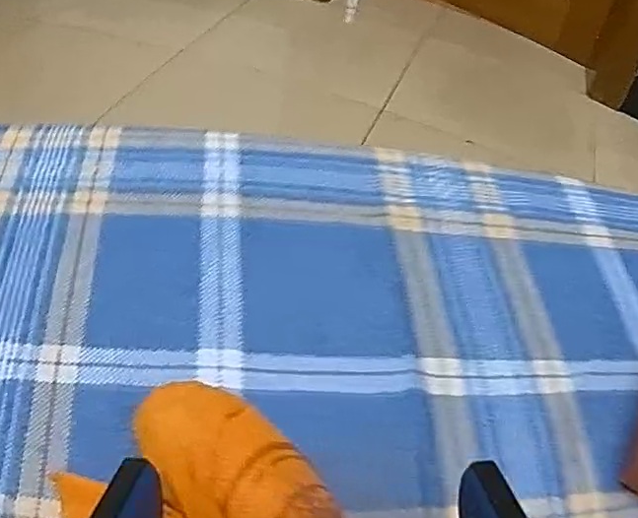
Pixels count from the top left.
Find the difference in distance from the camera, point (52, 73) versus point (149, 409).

112.3 cm

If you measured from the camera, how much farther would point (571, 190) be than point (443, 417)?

8.7 cm

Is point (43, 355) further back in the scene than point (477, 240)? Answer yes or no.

no

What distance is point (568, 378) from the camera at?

18.3 cm

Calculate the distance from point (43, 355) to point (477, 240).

15.4 cm

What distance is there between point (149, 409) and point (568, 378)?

13.0 cm

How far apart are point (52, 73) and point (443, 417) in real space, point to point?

135.6 cm

